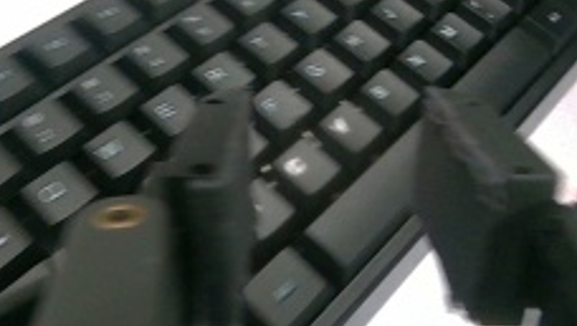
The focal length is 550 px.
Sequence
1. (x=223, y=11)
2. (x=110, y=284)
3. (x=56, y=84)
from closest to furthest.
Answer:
(x=110, y=284), (x=56, y=84), (x=223, y=11)

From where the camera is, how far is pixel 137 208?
3.21 inches

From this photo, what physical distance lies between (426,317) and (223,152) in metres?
0.09

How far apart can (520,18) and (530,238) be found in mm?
140

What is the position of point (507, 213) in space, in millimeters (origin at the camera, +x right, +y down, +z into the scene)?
(32, 8, 80)

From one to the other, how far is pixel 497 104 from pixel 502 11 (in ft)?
0.13

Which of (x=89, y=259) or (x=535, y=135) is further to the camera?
(x=535, y=135)

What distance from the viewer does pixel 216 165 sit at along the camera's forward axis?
0.274 feet

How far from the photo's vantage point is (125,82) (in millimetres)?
159

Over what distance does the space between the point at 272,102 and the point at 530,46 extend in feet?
0.31

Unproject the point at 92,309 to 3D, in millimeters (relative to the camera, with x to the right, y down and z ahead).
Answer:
(-22, 17, 63)

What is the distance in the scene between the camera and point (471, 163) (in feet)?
0.29

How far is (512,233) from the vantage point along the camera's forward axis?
0.08m

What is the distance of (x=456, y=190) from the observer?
9.3cm

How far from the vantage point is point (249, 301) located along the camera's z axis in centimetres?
13.0

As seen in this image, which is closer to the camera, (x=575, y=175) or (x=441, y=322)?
(x=441, y=322)

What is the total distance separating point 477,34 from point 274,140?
0.08 metres

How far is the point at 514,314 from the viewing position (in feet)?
0.28

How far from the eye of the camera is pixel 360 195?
14.9 cm

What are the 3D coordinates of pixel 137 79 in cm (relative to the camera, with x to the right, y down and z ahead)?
(-4.4, -2.4, 16.3)

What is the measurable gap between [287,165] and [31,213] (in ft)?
0.22

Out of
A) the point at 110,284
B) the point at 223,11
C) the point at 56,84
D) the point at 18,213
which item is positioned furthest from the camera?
the point at 223,11

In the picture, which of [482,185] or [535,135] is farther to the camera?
[535,135]
